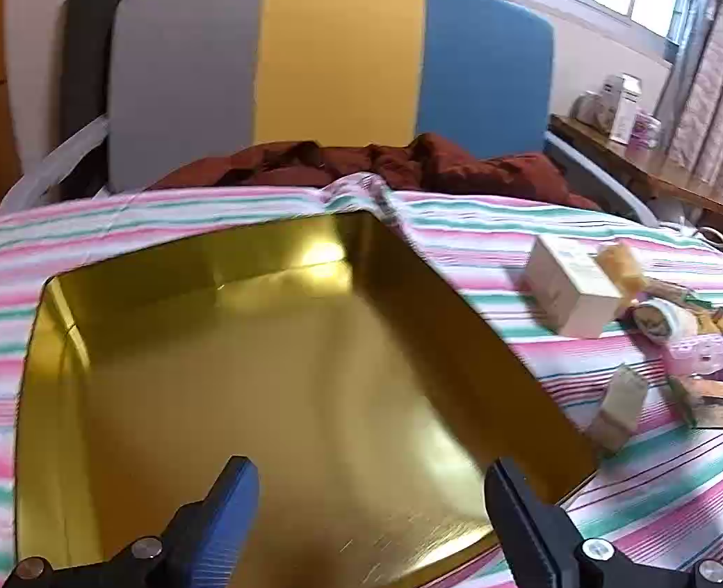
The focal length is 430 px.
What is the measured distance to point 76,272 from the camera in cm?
26.7

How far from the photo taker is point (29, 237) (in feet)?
1.31

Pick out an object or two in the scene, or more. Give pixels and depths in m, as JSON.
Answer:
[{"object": "box", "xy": [572, 286], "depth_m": 0.332}]

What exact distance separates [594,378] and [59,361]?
1.349 ft

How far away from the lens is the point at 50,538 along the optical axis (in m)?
0.14

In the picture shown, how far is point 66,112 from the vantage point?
878 millimetres

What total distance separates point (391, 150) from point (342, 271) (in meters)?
0.61

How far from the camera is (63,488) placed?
0.588 ft

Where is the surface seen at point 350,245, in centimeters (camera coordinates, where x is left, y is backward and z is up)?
(1.0, -37.1, 4.2)

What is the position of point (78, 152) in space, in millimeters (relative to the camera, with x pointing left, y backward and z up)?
(596, -728, 321)

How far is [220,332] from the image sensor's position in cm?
29.8

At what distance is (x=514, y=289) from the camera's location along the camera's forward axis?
15.57 inches

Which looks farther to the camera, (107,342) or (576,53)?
(576,53)

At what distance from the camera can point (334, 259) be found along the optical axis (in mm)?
373

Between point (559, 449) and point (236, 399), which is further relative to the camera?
point (236, 399)

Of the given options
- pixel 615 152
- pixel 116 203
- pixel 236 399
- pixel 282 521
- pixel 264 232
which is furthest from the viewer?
pixel 615 152

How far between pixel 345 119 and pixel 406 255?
0.73m

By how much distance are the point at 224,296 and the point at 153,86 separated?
811 millimetres
